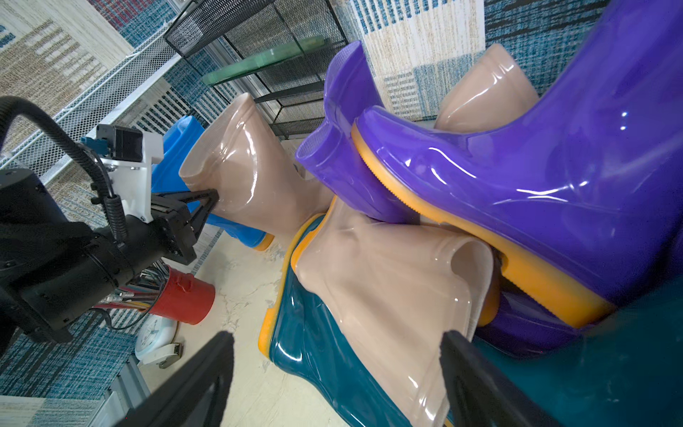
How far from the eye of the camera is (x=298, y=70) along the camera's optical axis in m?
0.62

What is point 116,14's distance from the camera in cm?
52.4

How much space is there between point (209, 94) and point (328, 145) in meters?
0.67

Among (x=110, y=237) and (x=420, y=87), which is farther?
(x=420, y=87)

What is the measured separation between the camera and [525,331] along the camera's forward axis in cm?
23.9

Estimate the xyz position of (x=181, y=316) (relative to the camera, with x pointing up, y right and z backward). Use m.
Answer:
(-0.216, -0.343, -0.529)

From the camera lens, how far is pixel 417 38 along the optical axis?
447 millimetres

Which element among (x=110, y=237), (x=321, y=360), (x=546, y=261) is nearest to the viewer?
(x=546, y=261)

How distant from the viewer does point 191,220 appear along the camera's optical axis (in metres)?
0.31

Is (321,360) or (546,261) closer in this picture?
(546,261)

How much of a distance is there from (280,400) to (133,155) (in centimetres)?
37.4

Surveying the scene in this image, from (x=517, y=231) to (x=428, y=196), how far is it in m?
0.07

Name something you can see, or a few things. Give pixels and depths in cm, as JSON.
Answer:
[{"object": "small clock", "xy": [153, 337], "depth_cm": 55.8}]

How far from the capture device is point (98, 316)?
0.56 meters

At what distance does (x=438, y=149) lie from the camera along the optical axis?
186mm

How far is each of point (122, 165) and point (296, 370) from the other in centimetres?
32.3

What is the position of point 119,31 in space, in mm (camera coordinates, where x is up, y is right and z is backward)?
(373, -485, -532)

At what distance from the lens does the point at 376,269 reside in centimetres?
29.3
